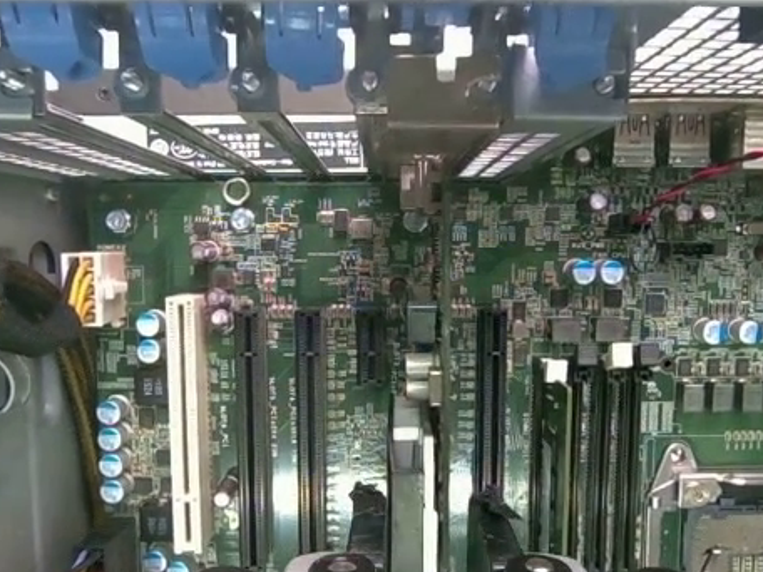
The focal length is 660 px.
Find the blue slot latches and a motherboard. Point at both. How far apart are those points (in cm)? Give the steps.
Blue slot latches: at (300, 42), depth ≈ 10.1 cm
Motherboard: at (670, 303), depth ≈ 22.7 cm
Gap in the image plane ≈ 11.6 cm
Depth gap = 22.7 − 10.1 = 12.6 cm
Straight-line distance = √(gap in the image plane² + depth gap²) = √(11.6² + 12.6²) = 17.1 cm
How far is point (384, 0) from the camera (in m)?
0.07
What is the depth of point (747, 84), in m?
0.17
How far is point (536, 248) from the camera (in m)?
0.23
